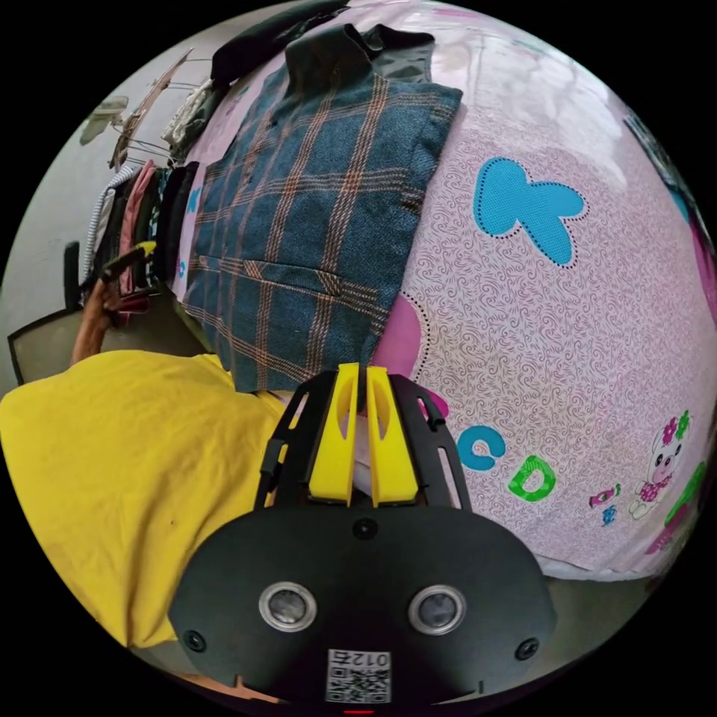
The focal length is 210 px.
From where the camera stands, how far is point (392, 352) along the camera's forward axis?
15.9 centimetres

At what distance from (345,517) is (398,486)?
0.071ft

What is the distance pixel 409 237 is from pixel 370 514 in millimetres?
149

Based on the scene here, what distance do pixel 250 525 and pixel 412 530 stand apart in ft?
0.138

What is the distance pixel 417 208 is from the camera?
0.115 m

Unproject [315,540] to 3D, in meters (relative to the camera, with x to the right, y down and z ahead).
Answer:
(-0.011, 0.043, 0.040)

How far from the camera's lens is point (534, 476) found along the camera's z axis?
11.6 cm

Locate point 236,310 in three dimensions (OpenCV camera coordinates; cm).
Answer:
(-14.7, -6.4, 21.9)

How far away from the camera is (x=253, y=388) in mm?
259

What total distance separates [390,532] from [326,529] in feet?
0.053

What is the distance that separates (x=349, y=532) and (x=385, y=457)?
30 mm

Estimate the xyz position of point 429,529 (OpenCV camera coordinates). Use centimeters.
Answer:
(1.8, 4.2, 4.2)

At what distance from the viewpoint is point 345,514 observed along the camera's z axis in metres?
0.046

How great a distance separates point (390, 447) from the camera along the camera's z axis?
0.235 feet

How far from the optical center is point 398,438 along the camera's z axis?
0.245 feet

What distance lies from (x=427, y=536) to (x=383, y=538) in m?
0.011

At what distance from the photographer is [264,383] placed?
24.3 cm

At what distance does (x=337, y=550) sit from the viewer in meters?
0.038
